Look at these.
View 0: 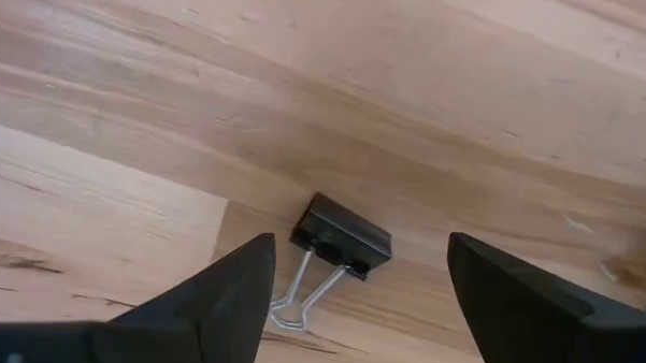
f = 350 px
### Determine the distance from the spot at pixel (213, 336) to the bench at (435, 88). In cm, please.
around 10.1 cm

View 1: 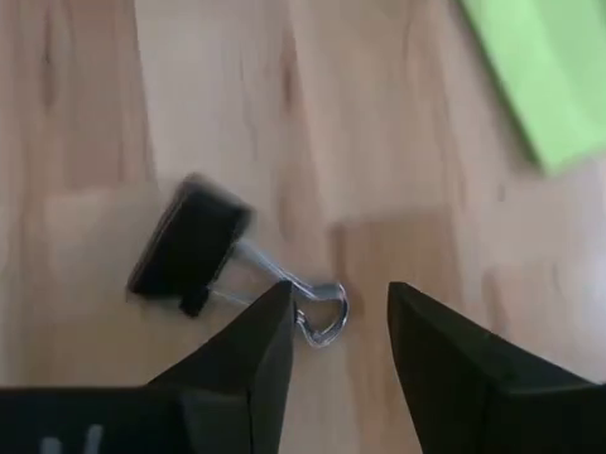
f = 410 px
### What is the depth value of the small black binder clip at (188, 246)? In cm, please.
around 9.2 cm

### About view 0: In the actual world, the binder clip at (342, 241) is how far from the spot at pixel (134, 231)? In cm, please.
around 8.0 cm

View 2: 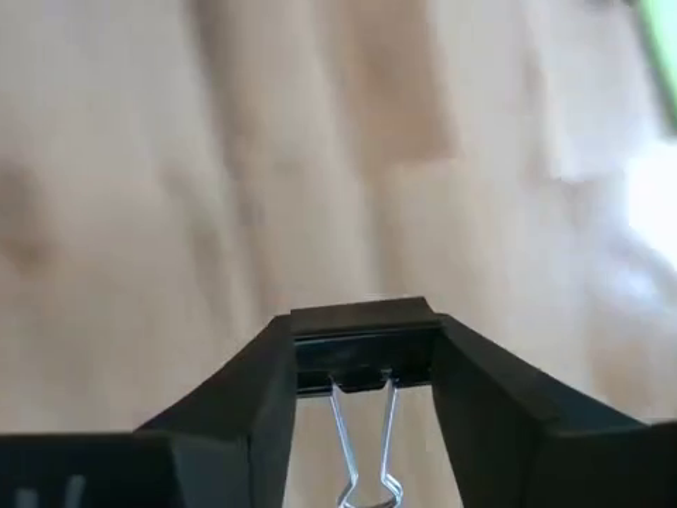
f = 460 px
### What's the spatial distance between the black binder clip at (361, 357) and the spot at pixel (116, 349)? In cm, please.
around 8.6 cm

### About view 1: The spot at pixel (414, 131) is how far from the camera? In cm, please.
around 9.9 cm

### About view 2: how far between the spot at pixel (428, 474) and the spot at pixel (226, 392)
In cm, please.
around 13.5 cm

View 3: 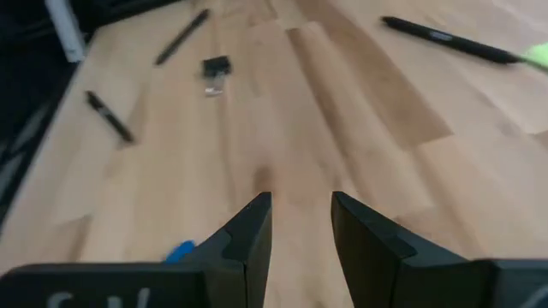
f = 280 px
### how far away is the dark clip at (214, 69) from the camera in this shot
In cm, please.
around 32.5 cm

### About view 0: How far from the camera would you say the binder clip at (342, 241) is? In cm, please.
around 12.6 cm

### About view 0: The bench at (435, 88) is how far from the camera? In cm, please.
around 11.9 cm

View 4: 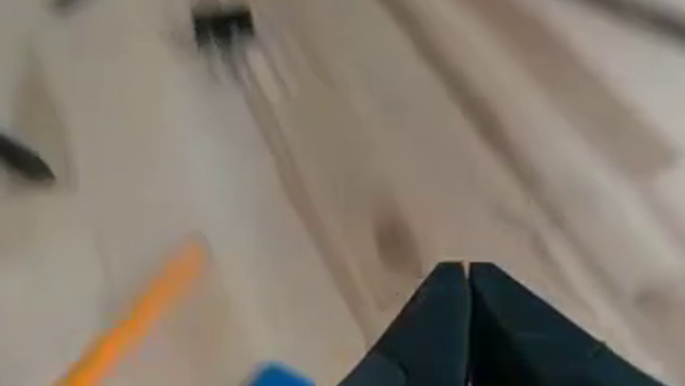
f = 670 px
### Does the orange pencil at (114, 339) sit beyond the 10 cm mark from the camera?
yes

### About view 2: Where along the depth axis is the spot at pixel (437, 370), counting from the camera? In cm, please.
around 9.2 cm

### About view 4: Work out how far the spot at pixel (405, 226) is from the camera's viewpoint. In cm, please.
around 28.6 cm

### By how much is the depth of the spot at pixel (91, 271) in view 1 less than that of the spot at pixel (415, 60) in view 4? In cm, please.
27.3 cm

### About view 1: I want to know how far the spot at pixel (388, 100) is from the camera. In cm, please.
around 9.8 cm

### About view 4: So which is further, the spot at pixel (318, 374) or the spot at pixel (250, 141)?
the spot at pixel (250, 141)

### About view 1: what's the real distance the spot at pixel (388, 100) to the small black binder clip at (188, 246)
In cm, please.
around 5.8 cm

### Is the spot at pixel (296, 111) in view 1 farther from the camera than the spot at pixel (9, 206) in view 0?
no

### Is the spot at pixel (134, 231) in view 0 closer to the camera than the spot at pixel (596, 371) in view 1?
no

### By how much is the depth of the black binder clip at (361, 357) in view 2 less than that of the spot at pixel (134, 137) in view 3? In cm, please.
19.6 cm

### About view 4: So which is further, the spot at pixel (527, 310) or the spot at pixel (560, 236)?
the spot at pixel (560, 236)

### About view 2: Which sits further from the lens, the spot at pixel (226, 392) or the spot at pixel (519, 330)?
the spot at pixel (519, 330)

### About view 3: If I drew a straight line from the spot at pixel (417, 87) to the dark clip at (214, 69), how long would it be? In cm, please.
around 21.8 cm

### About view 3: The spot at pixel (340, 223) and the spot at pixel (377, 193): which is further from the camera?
the spot at pixel (377, 193)

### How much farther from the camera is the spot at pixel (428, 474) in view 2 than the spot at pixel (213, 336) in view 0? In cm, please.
11.3 cm

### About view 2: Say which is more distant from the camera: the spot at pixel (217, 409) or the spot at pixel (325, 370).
the spot at pixel (325, 370)

